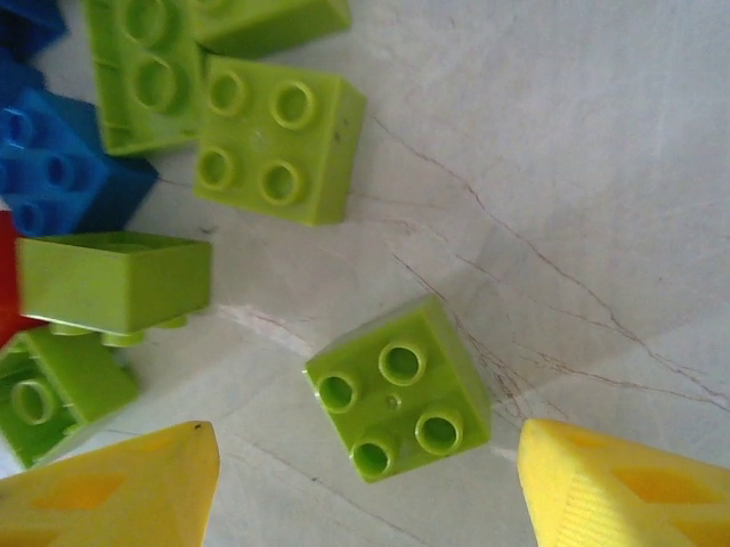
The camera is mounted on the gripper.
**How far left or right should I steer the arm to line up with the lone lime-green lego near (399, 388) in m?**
Close to 0.007 metres to the right.

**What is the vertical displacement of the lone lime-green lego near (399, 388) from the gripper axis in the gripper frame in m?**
Offset is 0.009 metres up.

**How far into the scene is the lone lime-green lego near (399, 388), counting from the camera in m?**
0.095 metres.

